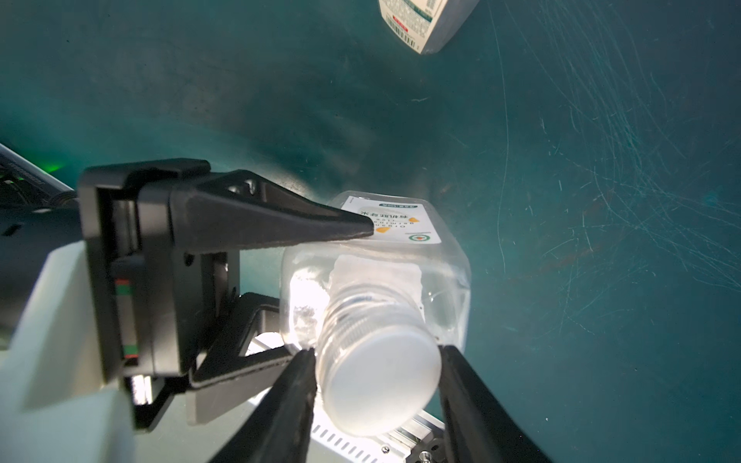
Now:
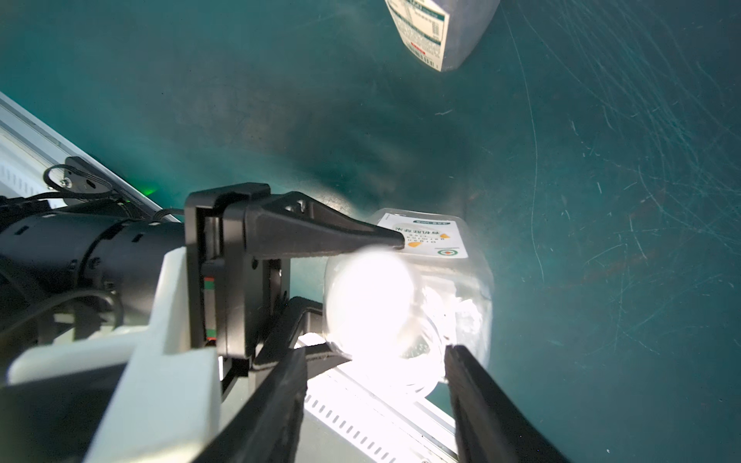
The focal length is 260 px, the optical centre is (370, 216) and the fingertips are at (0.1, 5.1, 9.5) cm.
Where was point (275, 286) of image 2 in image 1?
[221, 282]
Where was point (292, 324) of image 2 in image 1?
[243, 326]
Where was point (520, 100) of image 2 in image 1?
[496, 93]
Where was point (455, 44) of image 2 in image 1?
[446, 24]
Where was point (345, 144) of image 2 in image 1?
[312, 126]
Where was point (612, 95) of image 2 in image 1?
[579, 96]
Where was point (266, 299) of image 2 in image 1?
[207, 300]
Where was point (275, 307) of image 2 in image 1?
[221, 307]
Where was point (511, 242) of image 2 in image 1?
[478, 235]
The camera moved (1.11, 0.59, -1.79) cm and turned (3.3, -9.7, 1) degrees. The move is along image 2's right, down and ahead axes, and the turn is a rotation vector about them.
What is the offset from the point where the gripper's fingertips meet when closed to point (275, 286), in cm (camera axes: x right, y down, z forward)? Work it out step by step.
In image 1: (221, 282)
Lens distortion: small
With the camera's turn undone = (221, 282) rotated by (-3.3, 9.7, -1) degrees = (274, 295)
Disparity in y = 295 − 286 = 9 px, too small to triangulate
Estimated depth ≈ 15.8 cm
Right of the camera ≈ -5.8 cm
Down from the camera ≈ 4.0 cm
Offset = (right, down, depth) − fingertips = (-5.8, 4.0, 15.8) − (0.1, 5.1, 9.5) = (-5.9, -1.1, 6.3) cm
Would the fingertips close on that exact spot? no
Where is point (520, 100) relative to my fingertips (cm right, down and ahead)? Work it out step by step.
In image 1: (496, 93)
Lens distortion: small
With the camera's turn undone = (496, 93) rotated by (-3.3, 9.7, -1) degrees = (549, 97)
Disparity in x = 549 − 520 = 29 px
Pixels from centre = 549 − 370 = 179 px
Depth = (focal length × move right − pixels from centre × move ahead) / disparity = (260 × 1.11 − 179 × (-1.79)) / 29 = (288.6 − (-320.41)) / 29 = 609.01 / 29 = 21.0 cm
Right of the camera ≈ 12.1 cm
Down from the camera ≈ -8.7 cm
Offset = (right, down, depth) − fingertips = (12.1, -8.7, 21.0) − (0.1, 5.1, 9.5) = (12.0, -13.8, 11.5) cm
Would the fingertips close on that exact spot? no
